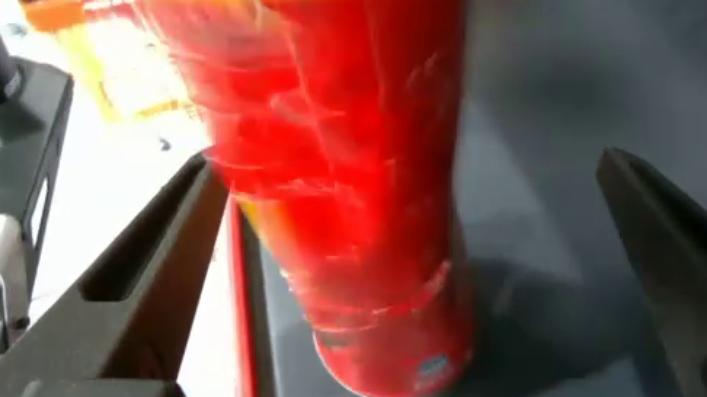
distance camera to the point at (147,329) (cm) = 8.2
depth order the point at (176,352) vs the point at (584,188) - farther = point at (584,188)
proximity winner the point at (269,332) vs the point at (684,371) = point at (684,371)
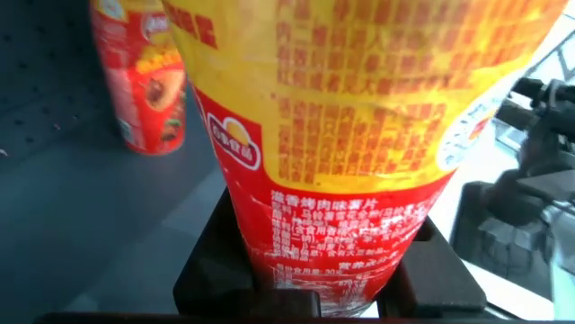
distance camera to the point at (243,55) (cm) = 4.0
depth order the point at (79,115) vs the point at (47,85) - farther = point at (79,115)
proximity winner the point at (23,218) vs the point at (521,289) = point at (23,218)
